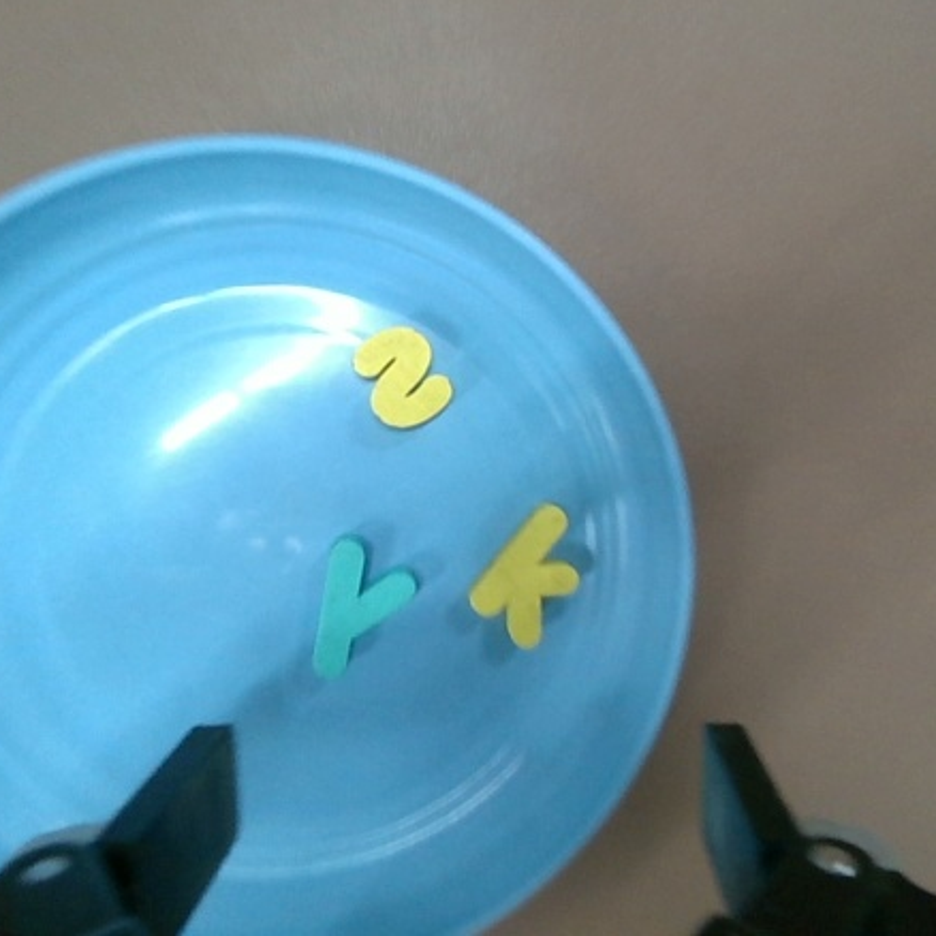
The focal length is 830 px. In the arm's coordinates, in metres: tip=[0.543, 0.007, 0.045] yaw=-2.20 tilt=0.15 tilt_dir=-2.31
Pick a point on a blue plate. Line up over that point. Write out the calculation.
Blue plate: at (116, 439)
Going straight down, the gripper lands at: (455, 659)
Offset right in the picture ≈ -0.078 m
Offset up in the picture ≈ 0.060 m
Picture right, in the arm's axes = (cos(yaw), sin(yaw)) = (cos(-2.20), sin(-2.20)) = (-0.589, -0.808)
Picture up, in the arm's axes = (-sin(yaw), cos(yaw)) = (0.808, -0.589)
Move = offset right * picture right + offset up * picture up = -0.078 * (-0.589, -0.808) + 0.060 * (0.808, -0.589) = (0.094, 0.028) m
Goal = tip + move = (0.543, 0.007) + (0.094, 0.028) = (0.637, 0.035) m
Length of the move = sqrt(0.094^2 + 0.028^2) = 0.098 m
Lined up already (within 0.02 m)? 0.098 >= 0.02, so no
